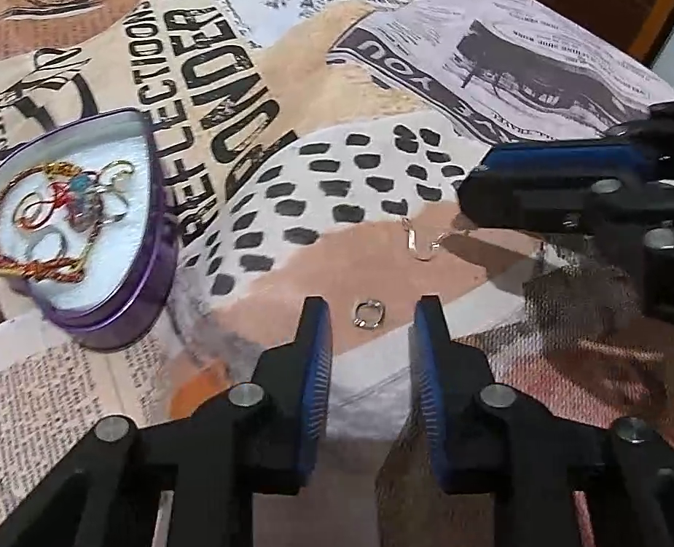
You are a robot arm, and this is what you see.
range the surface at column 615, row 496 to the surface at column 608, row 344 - 3.4 inches
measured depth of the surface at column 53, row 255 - 6.1 inches
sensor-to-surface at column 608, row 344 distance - 5.1 inches
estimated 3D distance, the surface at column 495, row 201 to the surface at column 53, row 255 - 6.5 inches
